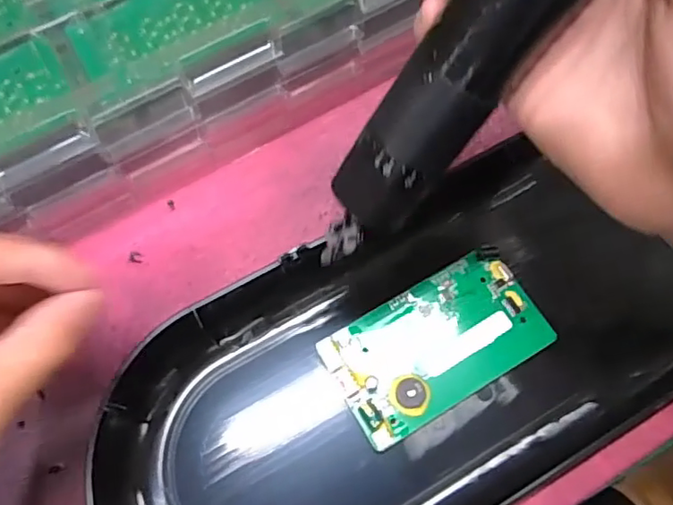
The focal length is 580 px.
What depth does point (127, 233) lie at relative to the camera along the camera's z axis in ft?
1.062

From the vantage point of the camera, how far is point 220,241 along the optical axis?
32.6cm

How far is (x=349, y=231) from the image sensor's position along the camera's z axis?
0.781ft

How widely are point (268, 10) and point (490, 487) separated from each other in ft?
0.868

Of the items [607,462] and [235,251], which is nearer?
[607,462]

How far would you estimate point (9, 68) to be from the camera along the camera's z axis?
0.305 metres

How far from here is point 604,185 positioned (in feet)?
0.663

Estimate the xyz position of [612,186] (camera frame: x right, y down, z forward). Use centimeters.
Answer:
(9.5, -2.3, 20.1)

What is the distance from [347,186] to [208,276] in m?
0.123

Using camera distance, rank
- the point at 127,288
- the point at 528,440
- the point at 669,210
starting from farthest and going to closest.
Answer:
the point at 127,288 → the point at 528,440 → the point at 669,210

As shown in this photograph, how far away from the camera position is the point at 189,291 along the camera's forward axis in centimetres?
31.5

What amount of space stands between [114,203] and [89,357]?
0.086 meters

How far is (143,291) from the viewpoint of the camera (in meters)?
0.312

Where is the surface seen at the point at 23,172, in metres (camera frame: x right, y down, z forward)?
(-0.148, -0.038, 0.276)

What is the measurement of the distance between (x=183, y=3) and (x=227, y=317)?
173mm

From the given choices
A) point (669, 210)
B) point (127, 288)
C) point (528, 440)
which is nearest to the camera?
point (669, 210)

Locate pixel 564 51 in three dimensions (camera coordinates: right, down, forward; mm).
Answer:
(77, -68, 198)

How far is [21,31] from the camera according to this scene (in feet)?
1.034

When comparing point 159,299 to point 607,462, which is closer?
point 607,462

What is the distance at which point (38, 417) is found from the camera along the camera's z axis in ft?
0.952

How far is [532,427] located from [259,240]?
0.560 ft

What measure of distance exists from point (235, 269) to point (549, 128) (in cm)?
18.0
